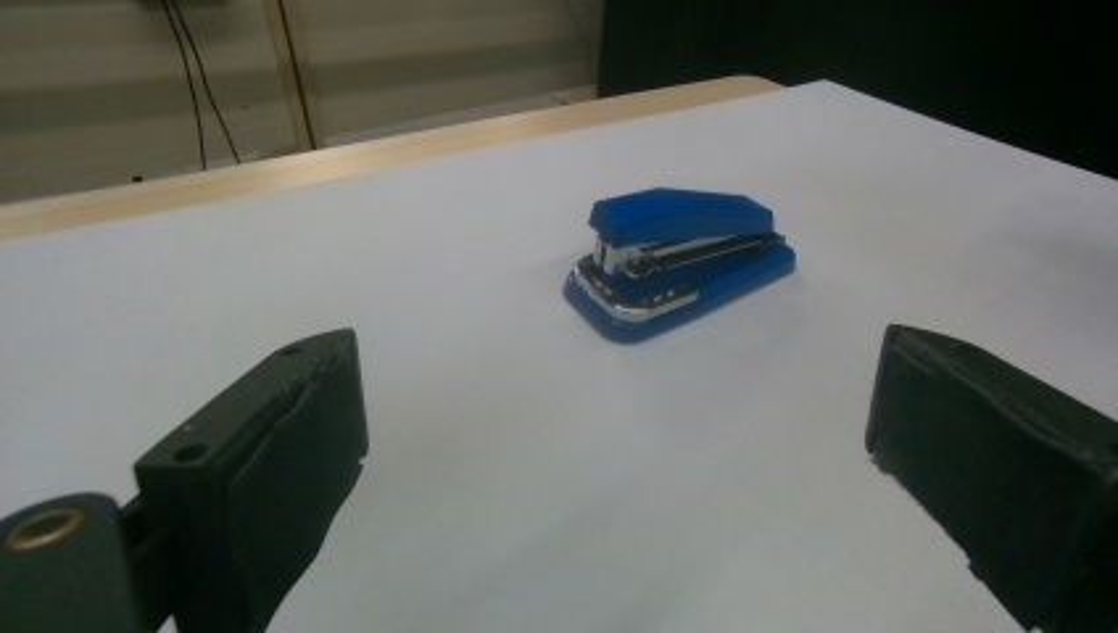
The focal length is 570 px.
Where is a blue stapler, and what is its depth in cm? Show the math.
Position in the image: (689, 249)
Opposite edges: (567, 298), (757, 206)
Size in pixels = sqrt((757 - 567)**2 + (298 - 206)**2) = 211 px
Real size ~ 11.3 cm
Distance = focal length * real size / size in pixels = 570 * 11.3 / 211 = 30.5 cm
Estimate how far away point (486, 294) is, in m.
0.30
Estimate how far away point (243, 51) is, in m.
1.23
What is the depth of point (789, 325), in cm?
29.3
